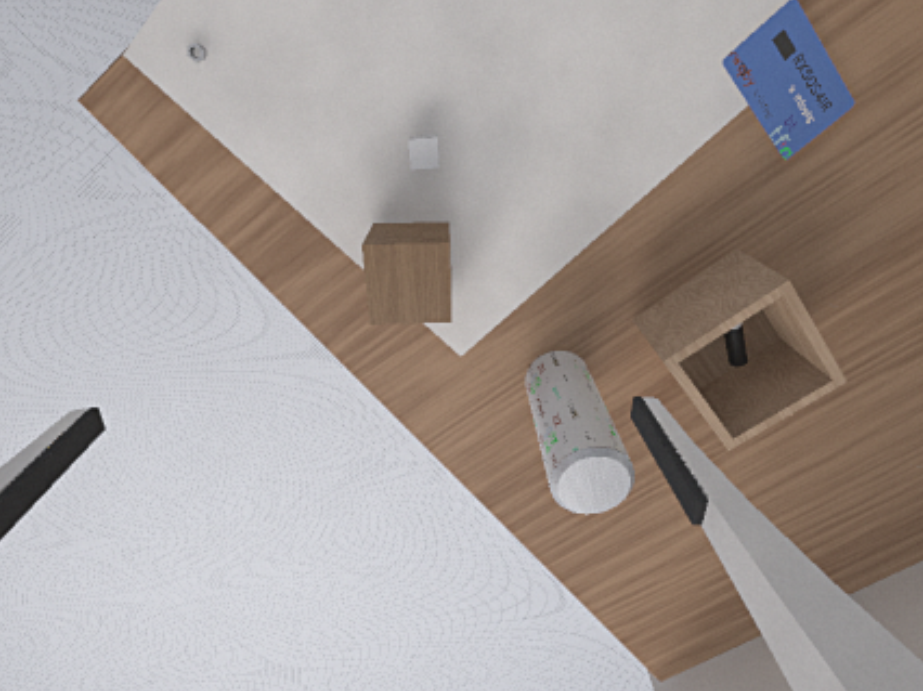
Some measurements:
need to line up on the card at [789, 79], how much each way
I need it in cm. Use signs: + is right and down. (+24.9, -6.3)
Determine the displacement, expressed in the gripper frame, that brings the fingertips to the block at [423, 152]. I need it in cm. Positive means right and down and forward. (+0.5, -1.9, +27.4)
sideways move needed to align with pixel [185, 29] in cm? Use signs: + is right. -14.0
Is pixel [885, 209] on the left or right of the gripper as seen in the photo? right
Would you need to slide right to line up with the battery at [735, 345]? yes
With depth held fixed, what translation aligns the gripper with the can at [577, 436] in cm? Count right and down as positive. (+9.6, +13.9)
does the block at [408, 274] fall within 10 cm of gripper tips no
